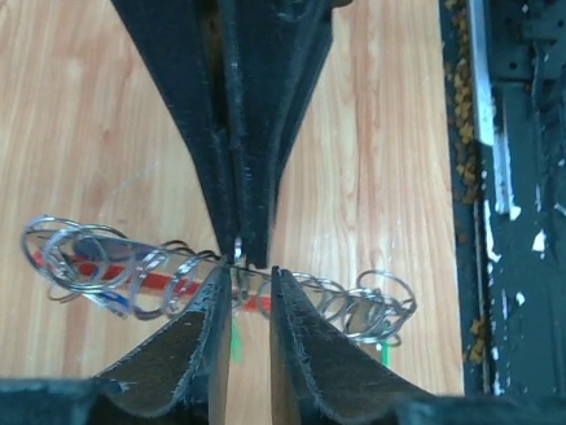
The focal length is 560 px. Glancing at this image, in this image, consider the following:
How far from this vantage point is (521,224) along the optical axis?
1.352 feet

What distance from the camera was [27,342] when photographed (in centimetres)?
38.0

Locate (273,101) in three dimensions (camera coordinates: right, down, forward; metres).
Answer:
(-0.002, -0.025, 0.127)

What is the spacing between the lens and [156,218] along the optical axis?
40.8 centimetres

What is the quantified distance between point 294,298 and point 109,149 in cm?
33.9

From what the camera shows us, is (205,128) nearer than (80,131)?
Yes

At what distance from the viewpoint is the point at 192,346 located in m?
0.092

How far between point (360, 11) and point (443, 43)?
7.4cm

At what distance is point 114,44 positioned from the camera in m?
0.450

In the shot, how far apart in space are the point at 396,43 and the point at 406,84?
3.8 centimetres

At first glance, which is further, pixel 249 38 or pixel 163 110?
pixel 163 110

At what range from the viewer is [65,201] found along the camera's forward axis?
1.348 feet

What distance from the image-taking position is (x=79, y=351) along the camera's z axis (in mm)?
379

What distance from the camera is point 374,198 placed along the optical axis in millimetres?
416

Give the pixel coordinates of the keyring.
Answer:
(112, 263)

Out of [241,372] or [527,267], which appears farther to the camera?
[527,267]

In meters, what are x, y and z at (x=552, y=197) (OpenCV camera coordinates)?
(0.196, -0.011, 0.417)

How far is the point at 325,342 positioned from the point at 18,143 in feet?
1.305
